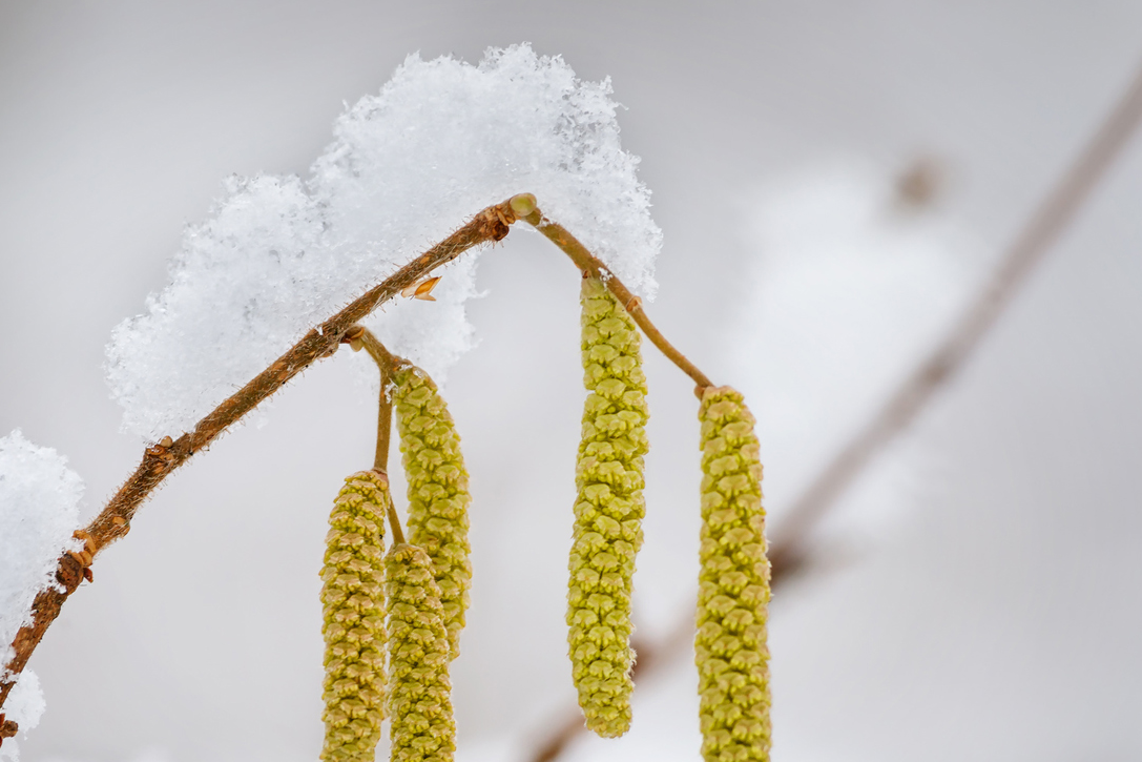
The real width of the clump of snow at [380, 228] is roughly 18 mm.
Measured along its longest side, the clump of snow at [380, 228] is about 38 mm.
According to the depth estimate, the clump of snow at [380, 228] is 109 mm from the camera.
